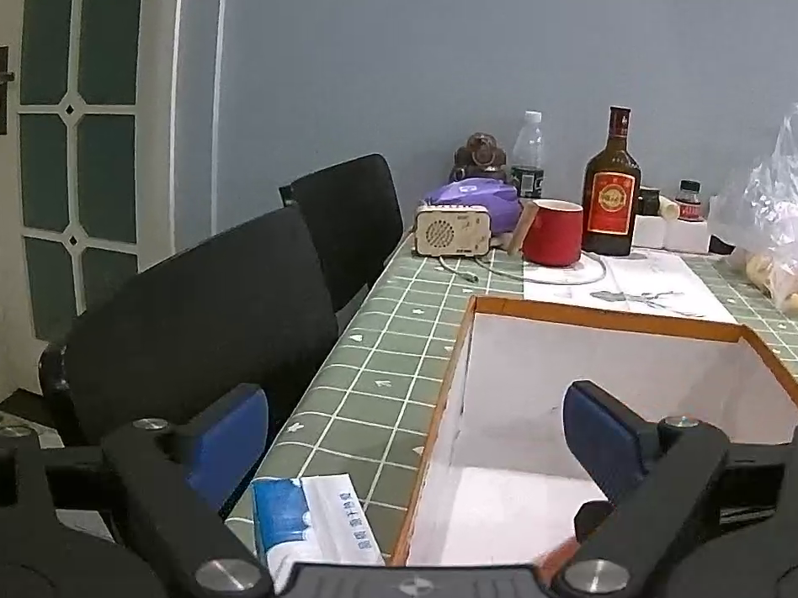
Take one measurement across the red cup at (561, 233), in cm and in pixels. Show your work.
Physical size ≈ 8.4 cm
Edges: (528, 230), (582, 236)
Apparent size = sqrt((582 - 528)^2 + (236 - 230)^2) = 54 px
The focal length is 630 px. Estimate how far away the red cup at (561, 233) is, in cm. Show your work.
Distance from the camera = focal length * physical size / apparent size = 630 * 8.4 / 54 = 98.0 cm
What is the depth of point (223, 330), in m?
0.47
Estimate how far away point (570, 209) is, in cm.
93.7
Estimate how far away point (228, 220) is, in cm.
133.8
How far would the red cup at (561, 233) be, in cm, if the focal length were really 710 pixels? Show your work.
Distance from the camera = focal length * physical size / apparent size = 710 * 8.4 / 54 = 110.4 cm
